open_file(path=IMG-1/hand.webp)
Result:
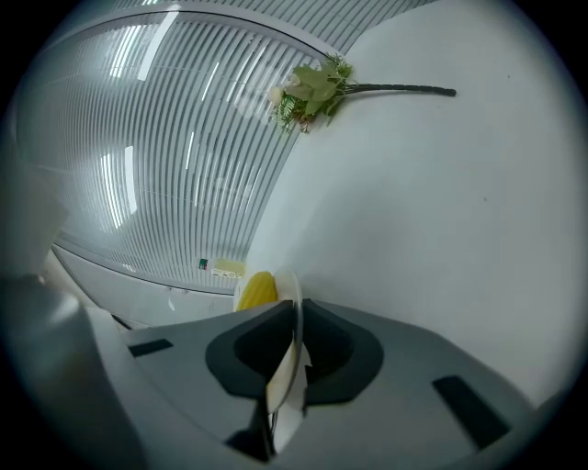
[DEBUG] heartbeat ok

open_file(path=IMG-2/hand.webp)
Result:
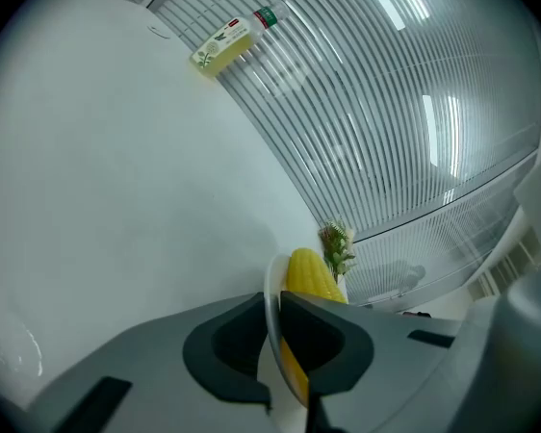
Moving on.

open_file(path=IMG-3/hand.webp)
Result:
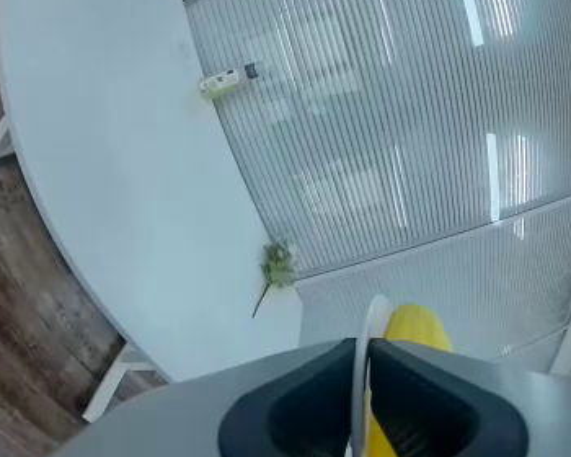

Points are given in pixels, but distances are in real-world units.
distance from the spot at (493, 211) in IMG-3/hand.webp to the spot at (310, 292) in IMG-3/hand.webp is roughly 85.0 centimetres
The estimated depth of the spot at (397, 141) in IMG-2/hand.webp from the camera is 31.9 centimetres.
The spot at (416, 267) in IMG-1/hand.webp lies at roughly 6.8 centimetres from the camera.
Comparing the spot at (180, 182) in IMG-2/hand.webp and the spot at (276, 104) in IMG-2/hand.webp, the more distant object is the spot at (276, 104) in IMG-2/hand.webp.
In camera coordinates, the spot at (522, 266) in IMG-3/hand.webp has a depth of 81.2 centimetres.
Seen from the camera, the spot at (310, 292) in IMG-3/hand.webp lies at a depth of 104.1 centimetres.
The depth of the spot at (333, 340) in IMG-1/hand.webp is 6.8 centimetres.
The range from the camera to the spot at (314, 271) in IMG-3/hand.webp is 100.9 centimetres.
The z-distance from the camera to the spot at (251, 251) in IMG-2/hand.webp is 15.5 centimetres.
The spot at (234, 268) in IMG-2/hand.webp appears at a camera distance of 12.5 centimetres.
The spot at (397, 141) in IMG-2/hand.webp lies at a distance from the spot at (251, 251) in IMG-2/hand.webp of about 49.9 centimetres.
